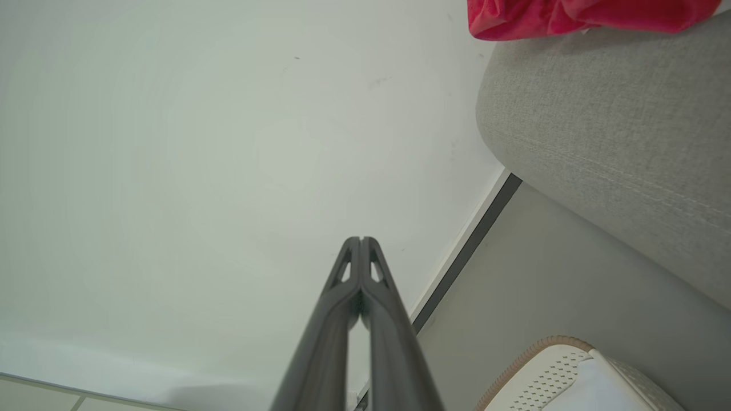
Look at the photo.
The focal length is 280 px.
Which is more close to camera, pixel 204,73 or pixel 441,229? pixel 204,73
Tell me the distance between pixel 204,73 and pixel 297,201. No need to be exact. 32 cm
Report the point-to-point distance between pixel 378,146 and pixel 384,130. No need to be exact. 4 cm
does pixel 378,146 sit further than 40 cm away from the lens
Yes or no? yes
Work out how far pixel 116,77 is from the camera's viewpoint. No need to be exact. 52 cm
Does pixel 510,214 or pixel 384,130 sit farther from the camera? pixel 510,214
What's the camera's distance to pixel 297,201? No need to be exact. 67 cm
